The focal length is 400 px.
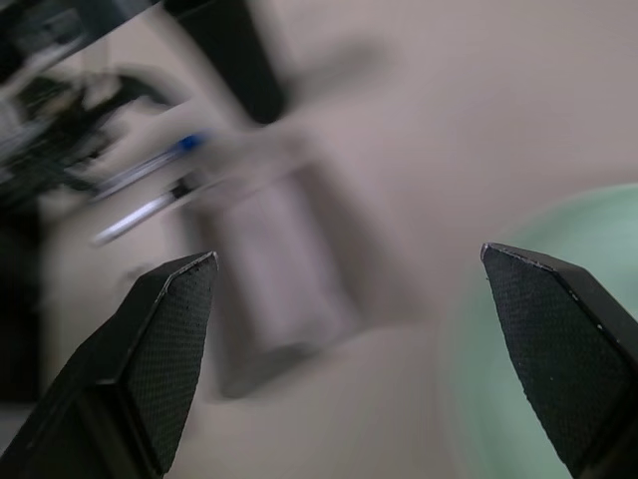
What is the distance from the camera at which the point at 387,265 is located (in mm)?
247

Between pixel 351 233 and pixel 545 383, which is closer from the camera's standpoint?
pixel 545 383

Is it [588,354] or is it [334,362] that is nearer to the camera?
[588,354]

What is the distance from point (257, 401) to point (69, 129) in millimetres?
257

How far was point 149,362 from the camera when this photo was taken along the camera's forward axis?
0.064m

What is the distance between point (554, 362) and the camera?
0.073 metres

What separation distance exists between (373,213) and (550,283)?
19.8 centimetres

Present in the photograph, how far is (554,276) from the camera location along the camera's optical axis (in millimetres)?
73

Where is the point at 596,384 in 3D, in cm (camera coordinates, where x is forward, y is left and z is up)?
(6.3, -4.6, -2.3)

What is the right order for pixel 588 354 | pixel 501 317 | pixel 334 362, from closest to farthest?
pixel 588 354 < pixel 501 317 < pixel 334 362

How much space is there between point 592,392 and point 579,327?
0.034ft

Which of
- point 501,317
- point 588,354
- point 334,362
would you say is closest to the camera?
point 588,354

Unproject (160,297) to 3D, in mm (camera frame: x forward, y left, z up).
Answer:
(70, 27, -10)

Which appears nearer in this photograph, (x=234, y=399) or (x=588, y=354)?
(x=588, y=354)

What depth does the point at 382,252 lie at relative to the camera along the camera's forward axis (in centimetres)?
25.3

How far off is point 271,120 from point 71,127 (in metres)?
0.163

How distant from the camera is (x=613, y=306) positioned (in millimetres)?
66

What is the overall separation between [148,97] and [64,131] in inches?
2.77

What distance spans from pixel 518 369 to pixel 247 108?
0.313 m

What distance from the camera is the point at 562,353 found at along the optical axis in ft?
0.231

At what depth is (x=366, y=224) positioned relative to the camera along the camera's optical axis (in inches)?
10.52

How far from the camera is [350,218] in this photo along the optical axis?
0.900 ft

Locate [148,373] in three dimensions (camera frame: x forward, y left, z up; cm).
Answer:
(6.3, 2.7, -2.2)
